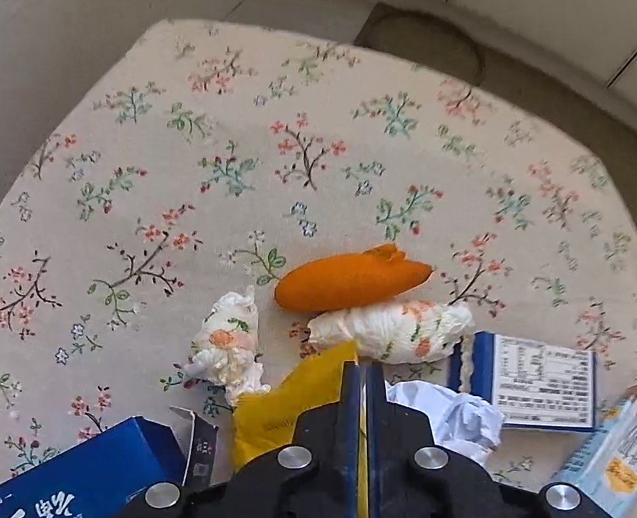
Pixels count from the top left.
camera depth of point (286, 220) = 26 cm.
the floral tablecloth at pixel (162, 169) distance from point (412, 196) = 17 cm.
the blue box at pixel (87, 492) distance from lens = 14 cm.
